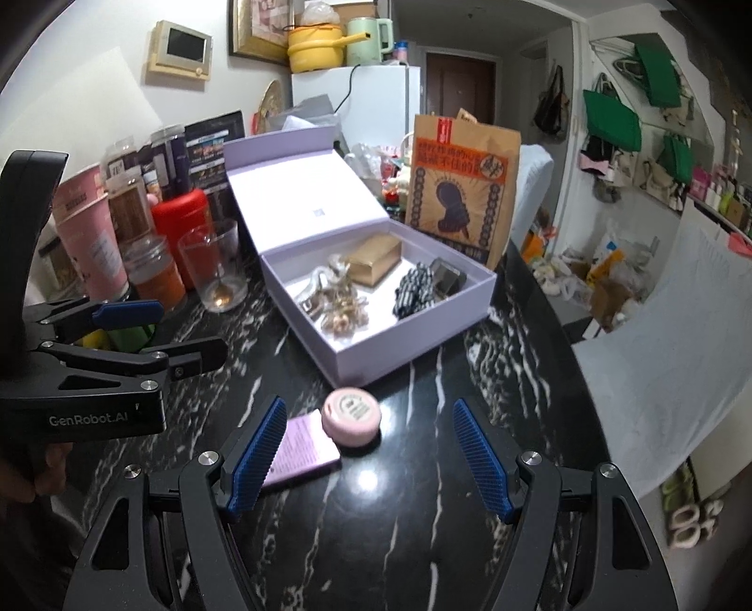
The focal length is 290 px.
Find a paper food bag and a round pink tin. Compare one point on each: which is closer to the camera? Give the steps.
Paper food bag: pixel (463, 184), depth ≈ 35.8 cm
Round pink tin: pixel (351, 415), depth ≈ 21.7 cm
Comparison: 21.7 < 35.8
Answer: round pink tin
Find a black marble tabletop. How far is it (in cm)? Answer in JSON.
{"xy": [423, 517], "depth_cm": 17.7}
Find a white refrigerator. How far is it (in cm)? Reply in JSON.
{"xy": [376, 101], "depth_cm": 86.6}
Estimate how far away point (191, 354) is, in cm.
12.1
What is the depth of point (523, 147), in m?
0.675
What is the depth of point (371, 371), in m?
0.269
